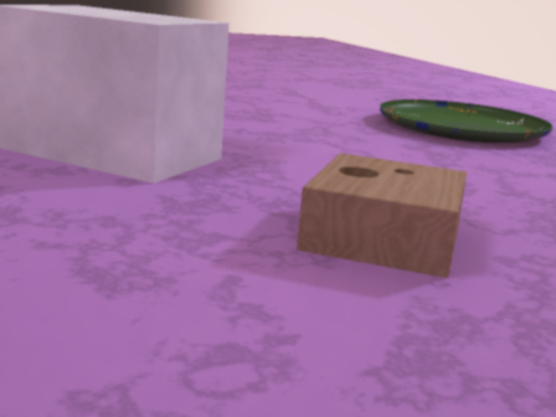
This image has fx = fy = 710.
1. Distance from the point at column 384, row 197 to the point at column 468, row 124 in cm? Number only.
33
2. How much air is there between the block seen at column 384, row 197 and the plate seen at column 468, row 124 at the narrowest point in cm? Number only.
19
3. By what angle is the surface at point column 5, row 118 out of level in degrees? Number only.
90
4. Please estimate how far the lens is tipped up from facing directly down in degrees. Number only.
72
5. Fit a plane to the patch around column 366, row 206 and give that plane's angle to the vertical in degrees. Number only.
0
